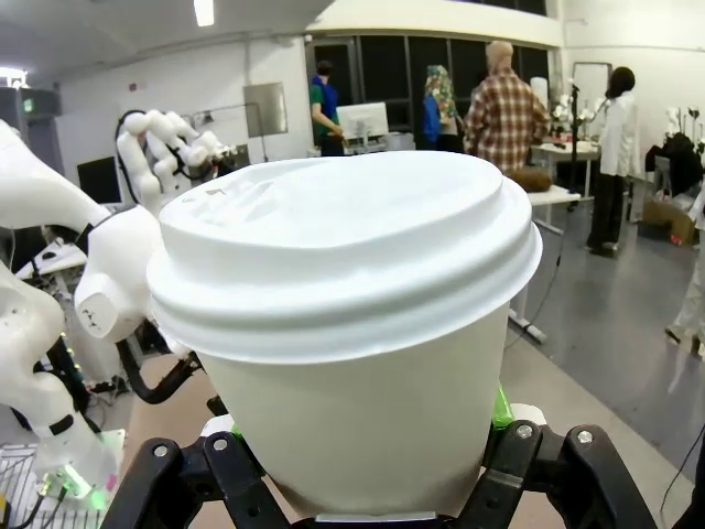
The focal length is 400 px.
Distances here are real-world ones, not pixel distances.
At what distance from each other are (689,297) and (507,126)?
5.131 feet

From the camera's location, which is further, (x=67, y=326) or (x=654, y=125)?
(x=654, y=125)

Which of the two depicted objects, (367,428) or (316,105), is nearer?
(367,428)

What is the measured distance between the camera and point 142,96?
4.62 metres

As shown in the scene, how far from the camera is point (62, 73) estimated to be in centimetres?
393.9

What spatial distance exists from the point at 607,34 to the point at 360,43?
377.7cm

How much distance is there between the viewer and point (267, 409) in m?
0.07

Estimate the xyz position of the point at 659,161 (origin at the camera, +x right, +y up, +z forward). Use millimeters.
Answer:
(3184, 1166, 3176)

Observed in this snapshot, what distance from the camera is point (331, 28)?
4.93m

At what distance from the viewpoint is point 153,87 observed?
4.63m

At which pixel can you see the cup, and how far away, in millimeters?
(353, 332), 60 millimeters

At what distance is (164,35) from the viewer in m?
4.02

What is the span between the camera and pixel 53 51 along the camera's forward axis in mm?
2966

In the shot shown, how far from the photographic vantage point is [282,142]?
17.934 feet

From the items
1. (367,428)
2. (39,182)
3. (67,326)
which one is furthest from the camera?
(67,326)

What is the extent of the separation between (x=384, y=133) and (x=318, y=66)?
1200 mm

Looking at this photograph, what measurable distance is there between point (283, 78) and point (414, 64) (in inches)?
81.86

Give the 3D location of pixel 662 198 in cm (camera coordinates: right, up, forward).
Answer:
(326.5, 78.9, 327.4)
